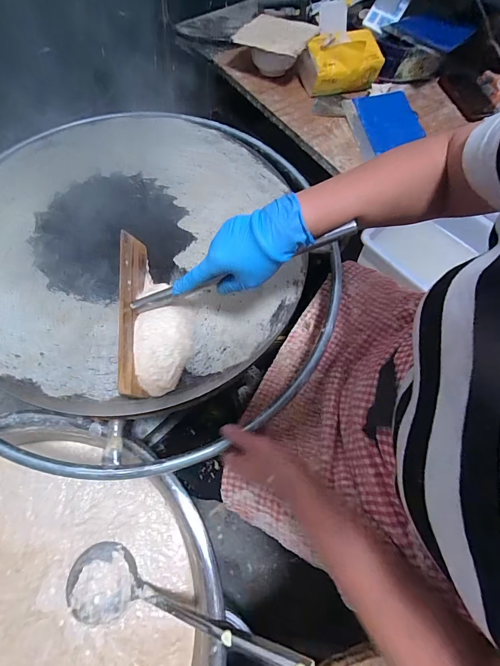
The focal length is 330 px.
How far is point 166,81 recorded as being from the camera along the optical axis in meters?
0.940

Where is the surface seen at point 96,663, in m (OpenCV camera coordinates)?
(-0.233, 0.487, 0.509)

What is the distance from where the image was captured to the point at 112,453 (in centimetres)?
43.3

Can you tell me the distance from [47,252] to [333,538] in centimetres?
52.5

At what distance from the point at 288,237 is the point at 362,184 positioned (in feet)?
0.320

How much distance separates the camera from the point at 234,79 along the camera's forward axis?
752 millimetres

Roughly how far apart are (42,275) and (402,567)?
0.559 m

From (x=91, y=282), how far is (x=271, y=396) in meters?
0.343

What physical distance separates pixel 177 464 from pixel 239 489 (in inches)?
4.00

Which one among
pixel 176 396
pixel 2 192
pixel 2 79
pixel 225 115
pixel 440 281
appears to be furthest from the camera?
pixel 225 115

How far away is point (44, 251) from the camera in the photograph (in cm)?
47.9

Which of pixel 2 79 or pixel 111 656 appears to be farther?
pixel 2 79

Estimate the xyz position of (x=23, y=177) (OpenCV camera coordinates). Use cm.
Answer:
(-40.6, -27.8, 53.8)

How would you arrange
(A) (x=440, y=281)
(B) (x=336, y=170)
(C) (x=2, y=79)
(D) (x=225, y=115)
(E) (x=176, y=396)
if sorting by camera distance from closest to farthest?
(A) (x=440, y=281)
(E) (x=176, y=396)
(B) (x=336, y=170)
(C) (x=2, y=79)
(D) (x=225, y=115)

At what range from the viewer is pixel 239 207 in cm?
57.2

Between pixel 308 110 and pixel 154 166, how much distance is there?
1.249ft

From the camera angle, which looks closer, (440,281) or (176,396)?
(440,281)

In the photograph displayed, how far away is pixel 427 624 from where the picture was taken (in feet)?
0.945

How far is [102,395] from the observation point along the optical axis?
419mm

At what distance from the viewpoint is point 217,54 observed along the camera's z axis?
0.793 m

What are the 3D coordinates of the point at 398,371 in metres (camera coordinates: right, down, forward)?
(0.165, 0.041, 0.402)

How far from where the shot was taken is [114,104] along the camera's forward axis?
973 millimetres

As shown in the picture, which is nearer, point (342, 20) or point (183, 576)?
point (183, 576)
